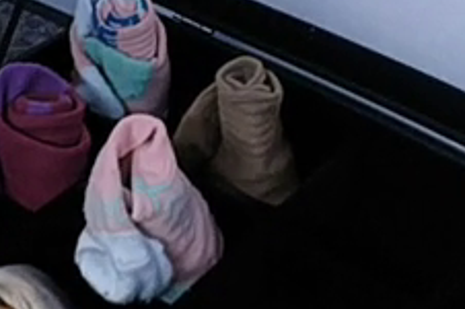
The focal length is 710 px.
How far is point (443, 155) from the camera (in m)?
0.335
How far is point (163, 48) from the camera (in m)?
0.396
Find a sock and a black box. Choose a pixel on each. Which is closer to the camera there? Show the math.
Sock: at (40, 132), depth ≈ 33.3 cm
Black box: at (447, 297), depth ≈ 29.1 cm
Compare the depths: 29.1 < 33.3
Closer to the camera: black box
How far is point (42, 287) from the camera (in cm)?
26.7
